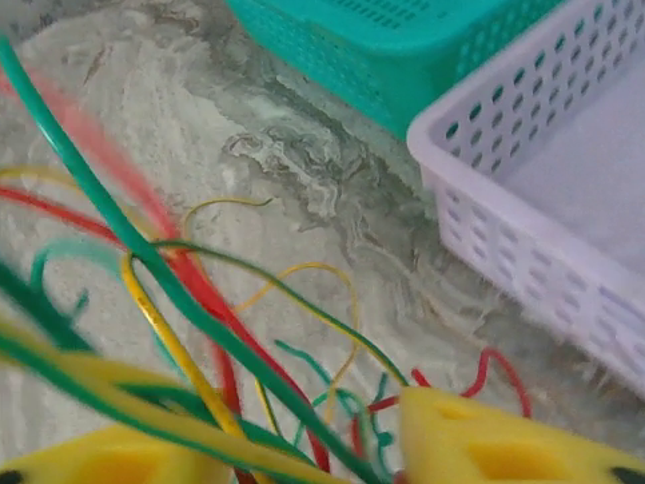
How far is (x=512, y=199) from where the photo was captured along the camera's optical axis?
181 millimetres

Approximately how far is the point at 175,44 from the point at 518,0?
0.995 feet

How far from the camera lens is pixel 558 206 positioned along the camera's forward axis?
26.7 centimetres

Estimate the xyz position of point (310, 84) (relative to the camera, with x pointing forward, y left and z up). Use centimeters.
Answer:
(36.8, 0.9, 11.2)

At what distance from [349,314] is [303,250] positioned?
0.05 m

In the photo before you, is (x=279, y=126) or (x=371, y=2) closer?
(x=279, y=126)

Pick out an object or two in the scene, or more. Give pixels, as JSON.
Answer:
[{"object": "cables", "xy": [188, 292]}]

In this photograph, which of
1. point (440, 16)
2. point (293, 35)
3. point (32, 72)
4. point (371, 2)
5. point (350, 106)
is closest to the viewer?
point (293, 35)

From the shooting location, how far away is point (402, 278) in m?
0.27

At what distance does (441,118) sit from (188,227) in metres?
0.17

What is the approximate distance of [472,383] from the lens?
9.10 inches

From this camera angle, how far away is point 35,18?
1.787ft

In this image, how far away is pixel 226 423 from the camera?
0.273 ft

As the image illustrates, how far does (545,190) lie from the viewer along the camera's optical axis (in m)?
0.27

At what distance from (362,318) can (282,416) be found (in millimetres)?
59

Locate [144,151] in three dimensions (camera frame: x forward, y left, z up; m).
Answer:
(0.363, 0.126, 0.064)

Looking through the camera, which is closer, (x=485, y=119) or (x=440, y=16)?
(x=485, y=119)

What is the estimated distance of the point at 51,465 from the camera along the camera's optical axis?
67 mm
